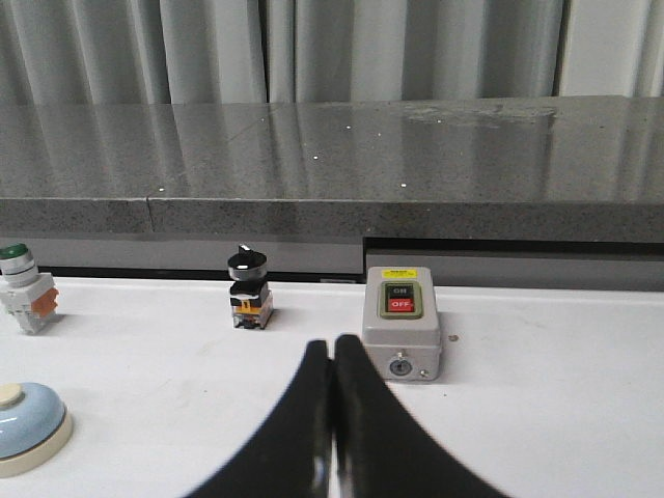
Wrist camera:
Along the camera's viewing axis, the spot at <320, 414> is 8.1 cm out.
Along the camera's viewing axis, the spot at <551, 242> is 49.9 cm out.
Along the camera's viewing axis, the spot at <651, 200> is 46.5 cm out.
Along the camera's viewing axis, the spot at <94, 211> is 54.0 cm out.
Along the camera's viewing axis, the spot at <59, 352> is 45.2 cm out.
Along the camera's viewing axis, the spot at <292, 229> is 52.0 cm out.
